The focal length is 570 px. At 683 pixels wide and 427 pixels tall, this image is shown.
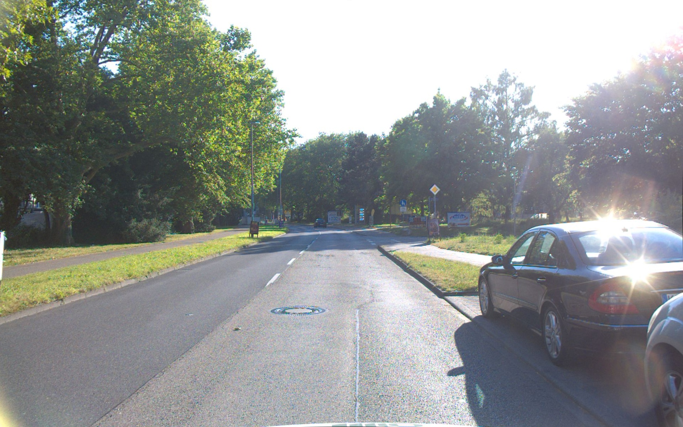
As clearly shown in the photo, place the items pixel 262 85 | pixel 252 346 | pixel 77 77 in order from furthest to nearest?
pixel 262 85, pixel 77 77, pixel 252 346

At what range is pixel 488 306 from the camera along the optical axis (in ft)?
29.4

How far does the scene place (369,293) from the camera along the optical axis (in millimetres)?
12049

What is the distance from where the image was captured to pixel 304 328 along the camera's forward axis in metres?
8.14

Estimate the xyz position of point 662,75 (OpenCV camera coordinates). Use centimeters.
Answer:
(1593, -647, 2905)

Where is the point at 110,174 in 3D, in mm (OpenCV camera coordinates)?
(-14662, -2092, 35601)

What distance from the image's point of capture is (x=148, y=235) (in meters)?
38.0

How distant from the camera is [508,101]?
2877 inches

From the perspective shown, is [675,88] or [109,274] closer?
[109,274]

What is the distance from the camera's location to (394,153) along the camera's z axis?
57159 mm

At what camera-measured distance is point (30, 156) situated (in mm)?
24122

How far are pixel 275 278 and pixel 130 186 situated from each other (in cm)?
2615

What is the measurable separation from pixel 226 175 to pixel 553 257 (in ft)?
160

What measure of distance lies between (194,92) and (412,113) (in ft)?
107

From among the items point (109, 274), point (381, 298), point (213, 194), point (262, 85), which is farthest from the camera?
point (213, 194)

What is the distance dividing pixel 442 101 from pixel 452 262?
38.6 m

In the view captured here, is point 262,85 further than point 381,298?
Yes

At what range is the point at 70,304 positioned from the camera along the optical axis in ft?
37.8

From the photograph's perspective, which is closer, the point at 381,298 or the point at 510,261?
the point at 510,261

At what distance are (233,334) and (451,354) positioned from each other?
2.98 meters

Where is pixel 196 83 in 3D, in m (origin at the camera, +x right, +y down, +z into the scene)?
(-8.91, -7.13, 33.90)

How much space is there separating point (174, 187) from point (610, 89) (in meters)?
30.8

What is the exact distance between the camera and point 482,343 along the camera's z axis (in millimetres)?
7256
